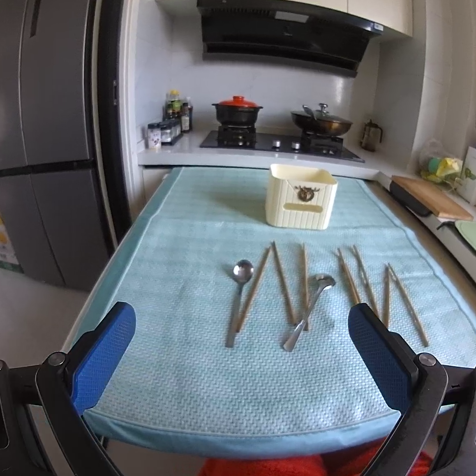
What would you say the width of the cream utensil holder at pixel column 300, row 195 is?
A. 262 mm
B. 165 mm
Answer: B
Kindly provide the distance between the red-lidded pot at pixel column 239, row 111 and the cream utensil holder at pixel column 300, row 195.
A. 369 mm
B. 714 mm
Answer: B
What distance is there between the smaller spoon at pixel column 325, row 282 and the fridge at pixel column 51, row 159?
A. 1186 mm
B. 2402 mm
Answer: A
